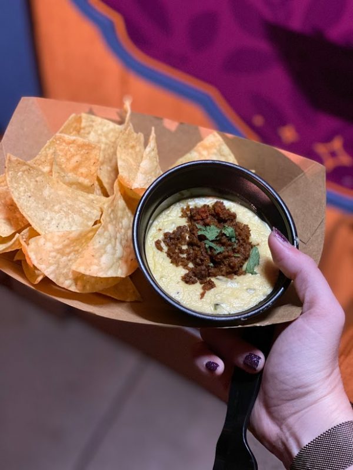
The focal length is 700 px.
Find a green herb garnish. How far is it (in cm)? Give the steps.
Location: (253, 261)
Opposite edges: (250, 274), (256, 247)
Size in the image = √((256 − 250)² + (274 − 247)²) = 28 px
Actual size ≈ 1.7 cm
Distance = focal length × actual size / size in the image = 700 × 1.7 / 28 = 42.5 cm
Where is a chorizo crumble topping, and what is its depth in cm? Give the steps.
Location: (208, 244)
Opposite edges: (157, 249), (249, 236)
Size in the image = √((249 − 157)² + (249 − 236)²) = 93 px
Actual size ≈ 5.8 cm
Distance = focal length × actual size / size in the image = 700 × 5.8 / 93 = 43.7 cm
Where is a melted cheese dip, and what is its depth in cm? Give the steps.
Location: (224, 287)
Opposite edges: (146, 238), (272, 288)
Size in the image = √((272 − 146)² + (288 − 238)²) = 136 px
Actual size ≈ 8.3 cm
Distance = focal length × actual size / size in the image = 700 × 8.3 / 136 = 42.7 cm
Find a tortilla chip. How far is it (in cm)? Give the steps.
Location: (49, 199)
Opposite edges: (6, 173), (92, 225)
Size in the image = √((92 − 6)² + (225 − 173)²) = 100 px
Actual size ≈ 6.4 cm
Distance = focal length × actual size / size in the image = 700 × 6.4 / 100 = 44.8 cm
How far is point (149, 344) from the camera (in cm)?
51.0
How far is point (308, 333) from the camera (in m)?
0.419
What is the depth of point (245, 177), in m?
0.453
